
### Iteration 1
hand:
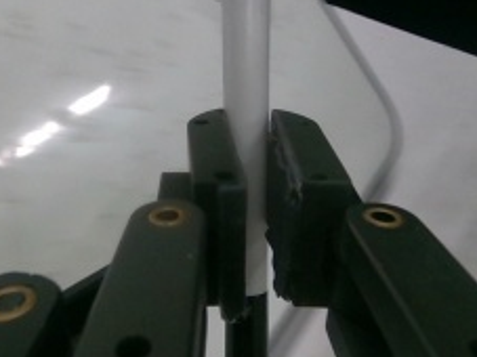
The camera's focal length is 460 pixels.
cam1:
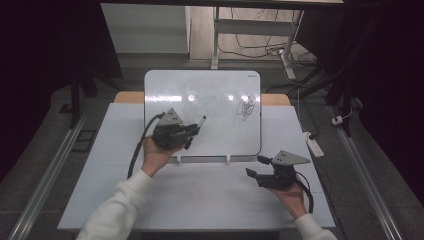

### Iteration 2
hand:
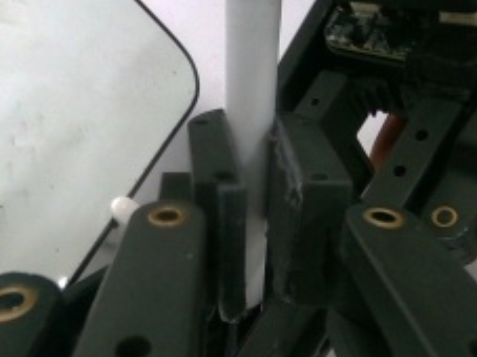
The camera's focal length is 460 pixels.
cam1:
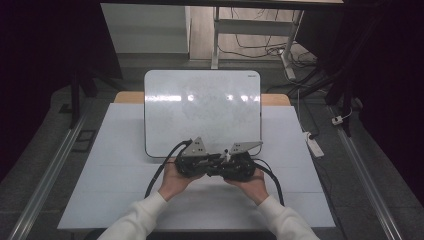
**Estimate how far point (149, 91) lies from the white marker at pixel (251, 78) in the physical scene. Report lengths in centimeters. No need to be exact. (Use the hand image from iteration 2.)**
It's about 16 centimeters.

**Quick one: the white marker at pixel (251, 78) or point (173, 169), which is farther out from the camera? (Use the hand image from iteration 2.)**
Point (173, 169) lies farther out.

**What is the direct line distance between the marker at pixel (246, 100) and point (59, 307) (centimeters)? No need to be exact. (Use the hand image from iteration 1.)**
Straight line: 6 centimeters.

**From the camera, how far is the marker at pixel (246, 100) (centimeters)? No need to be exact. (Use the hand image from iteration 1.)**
That's 11 centimeters.

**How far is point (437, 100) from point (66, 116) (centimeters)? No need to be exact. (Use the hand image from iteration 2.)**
roughly 16 centimeters

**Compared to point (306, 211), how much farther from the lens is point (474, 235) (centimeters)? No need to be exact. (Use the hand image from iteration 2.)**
2 centimeters farther.

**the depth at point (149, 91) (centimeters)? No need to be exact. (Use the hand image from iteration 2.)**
Somewhere near 25 centimeters.

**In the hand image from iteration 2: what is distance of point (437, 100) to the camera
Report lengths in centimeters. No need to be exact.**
Looks like 11 centimeters.

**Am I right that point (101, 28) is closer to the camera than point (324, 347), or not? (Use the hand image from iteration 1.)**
Yes.

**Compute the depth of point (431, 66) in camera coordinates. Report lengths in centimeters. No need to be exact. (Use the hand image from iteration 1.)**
It's 45 centimeters away.

